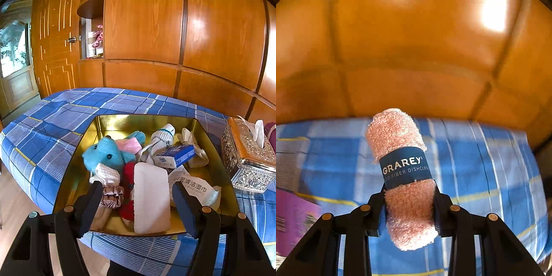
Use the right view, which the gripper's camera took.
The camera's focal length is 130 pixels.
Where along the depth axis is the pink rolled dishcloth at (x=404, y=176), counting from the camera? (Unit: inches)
3.6 in

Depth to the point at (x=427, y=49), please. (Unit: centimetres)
24.7 cm

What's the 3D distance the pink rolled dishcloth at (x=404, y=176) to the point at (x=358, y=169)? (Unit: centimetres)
21.1 cm

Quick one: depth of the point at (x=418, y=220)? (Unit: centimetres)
7.8 cm

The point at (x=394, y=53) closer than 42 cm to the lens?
yes

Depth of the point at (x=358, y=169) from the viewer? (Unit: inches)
10.3 in

